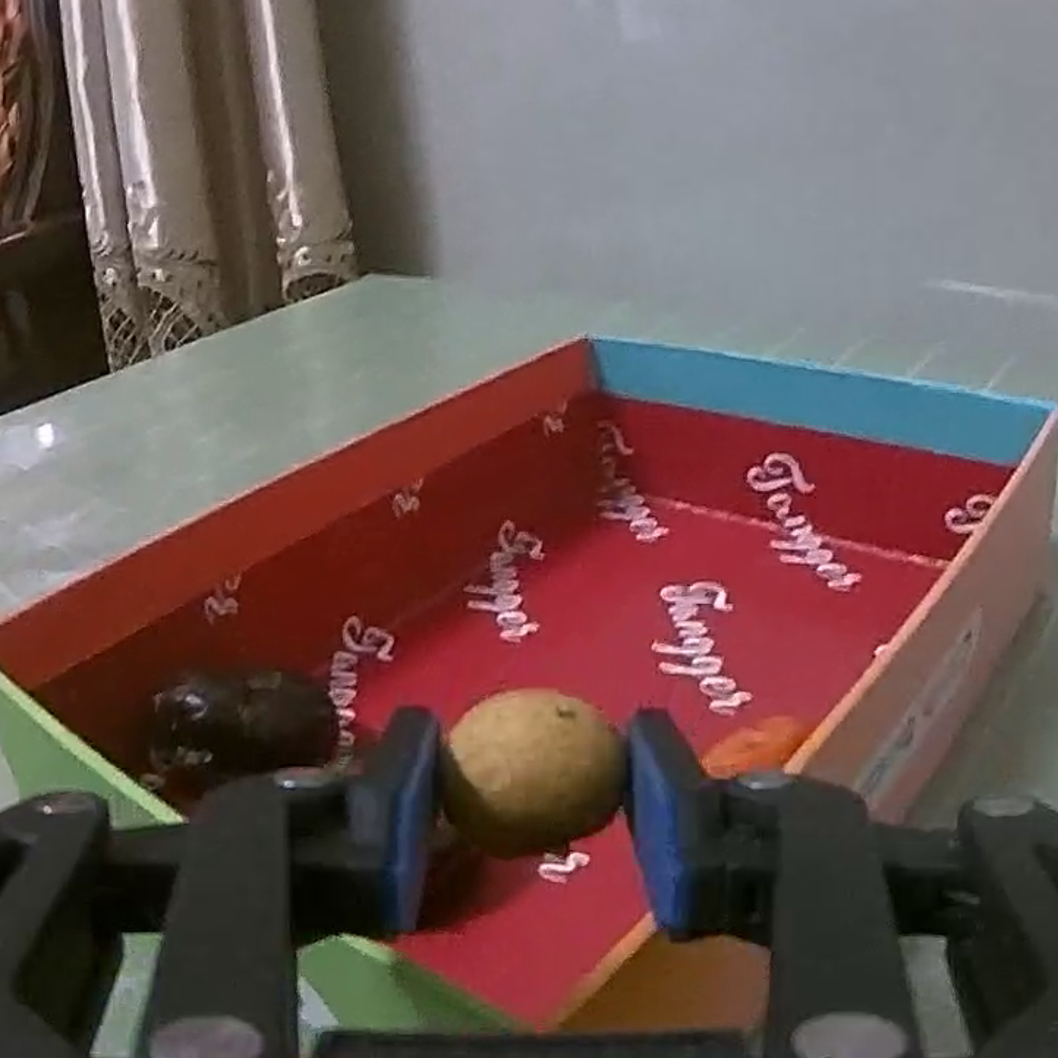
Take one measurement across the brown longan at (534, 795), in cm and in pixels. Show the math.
True span ~ 2.0 cm
Opposite edges: (526, 689), (539, 856)
Span in the image = sqrt((539 - 526)**2 + (856 - 689)**2) = 168 px
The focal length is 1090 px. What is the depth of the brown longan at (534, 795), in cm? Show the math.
Depth = focal length * true span / span in the image = 1090 * 2.0 / 168 = 13.0 cm
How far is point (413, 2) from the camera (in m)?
0.737
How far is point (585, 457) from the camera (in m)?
0.384
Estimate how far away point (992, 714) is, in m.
0.256
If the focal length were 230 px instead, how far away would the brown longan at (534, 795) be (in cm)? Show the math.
Depth = focal length * true span / span in the image = 230 * 2.0 / 168 = 2.7 cm
